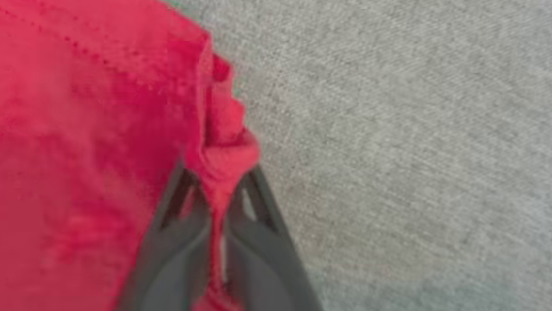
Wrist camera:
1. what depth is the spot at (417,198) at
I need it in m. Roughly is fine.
0.14
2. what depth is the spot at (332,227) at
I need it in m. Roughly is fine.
0.14
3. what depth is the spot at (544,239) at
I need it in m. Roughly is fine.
0.16
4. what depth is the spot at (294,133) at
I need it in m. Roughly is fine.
0.13
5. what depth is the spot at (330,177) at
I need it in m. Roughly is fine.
0.14
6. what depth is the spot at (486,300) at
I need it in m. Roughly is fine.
0.15
